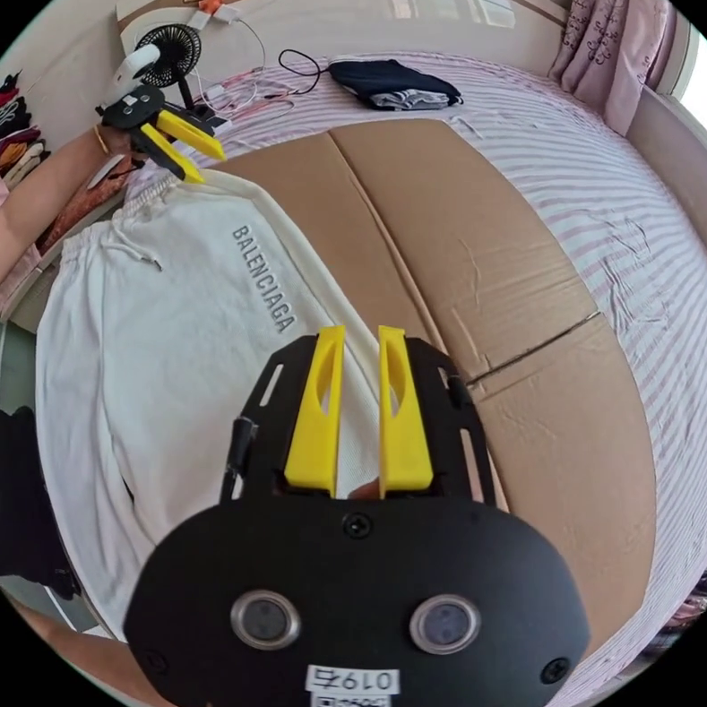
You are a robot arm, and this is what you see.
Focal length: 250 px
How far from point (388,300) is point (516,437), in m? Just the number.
0.206
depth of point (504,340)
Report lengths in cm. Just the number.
25.4
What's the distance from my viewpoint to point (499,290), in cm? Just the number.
27.1
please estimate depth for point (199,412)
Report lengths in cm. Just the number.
23.1
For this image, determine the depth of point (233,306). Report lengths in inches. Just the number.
10.1
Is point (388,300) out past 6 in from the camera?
yes
